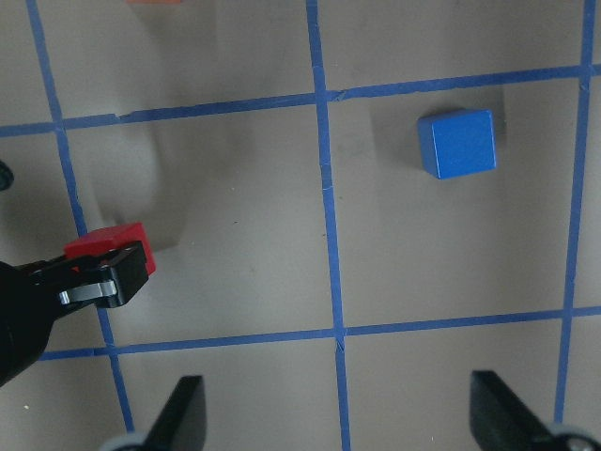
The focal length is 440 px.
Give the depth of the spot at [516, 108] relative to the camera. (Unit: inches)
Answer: 15.7 inches
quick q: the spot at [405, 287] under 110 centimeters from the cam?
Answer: Yes
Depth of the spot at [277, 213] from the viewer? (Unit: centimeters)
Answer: 43.0 centimeters
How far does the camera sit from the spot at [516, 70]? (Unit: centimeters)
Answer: 39.1 centimeters
